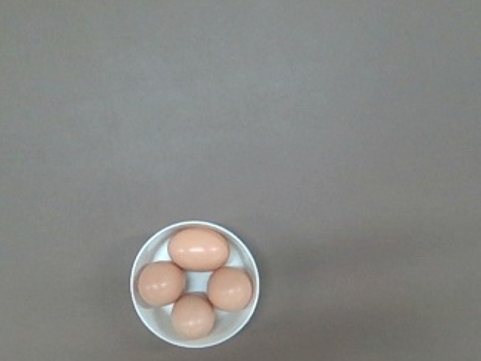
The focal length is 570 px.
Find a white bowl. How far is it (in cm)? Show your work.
Location: (230, 321)
Edges: (194, 221), (194, 346)
Span in the image = 346 - 221 = 125 px
Actual span ≈ 11.8 cm
Depth = focal length * actual span / span in the image = 570 * 11.8 / 125 = 53.8 cm
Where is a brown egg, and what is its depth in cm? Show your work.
Location: (160, 283)
Edges: (138, 284), (184, 284)
Span in the image = 184 - 138 = 46 px
Actual span ≈ 4.2 cm
Depth = focal length * actual span / span in the image = 570 * 4.2 / 46 = 52.0 cm
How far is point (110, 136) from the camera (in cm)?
55.1
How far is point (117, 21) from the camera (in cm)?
53.4
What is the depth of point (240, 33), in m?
0.53
